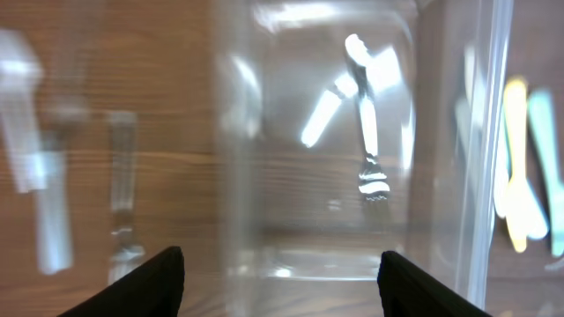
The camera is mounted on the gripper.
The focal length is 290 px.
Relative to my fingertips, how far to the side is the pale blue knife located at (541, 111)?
264 mm to the right

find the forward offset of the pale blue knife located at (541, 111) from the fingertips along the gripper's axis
211 mm

